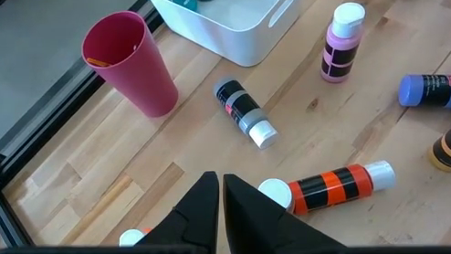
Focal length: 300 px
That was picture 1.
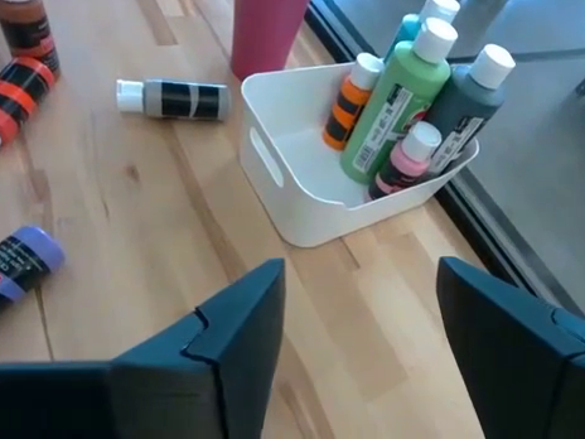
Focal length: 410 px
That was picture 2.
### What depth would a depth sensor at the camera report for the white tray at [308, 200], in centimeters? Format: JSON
{"estimate_cm": 29.2}

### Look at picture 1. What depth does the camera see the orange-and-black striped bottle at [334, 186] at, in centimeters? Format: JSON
{"estimate_cm": 28.3}

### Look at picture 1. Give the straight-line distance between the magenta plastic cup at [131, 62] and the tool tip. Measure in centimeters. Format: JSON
{"estimate_cm": 22.7}

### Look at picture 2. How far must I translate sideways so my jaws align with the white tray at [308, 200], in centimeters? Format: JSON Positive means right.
{"right_cm": -2.8}

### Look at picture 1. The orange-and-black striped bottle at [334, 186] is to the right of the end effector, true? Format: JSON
{"estimate": true}

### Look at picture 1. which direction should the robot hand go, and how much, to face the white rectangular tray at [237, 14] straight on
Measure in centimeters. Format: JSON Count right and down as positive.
{"right_cm": 5.7, "down_cm": -7.3}

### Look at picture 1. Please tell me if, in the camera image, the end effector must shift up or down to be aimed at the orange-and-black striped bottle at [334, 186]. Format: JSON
{"estimate": "down"}

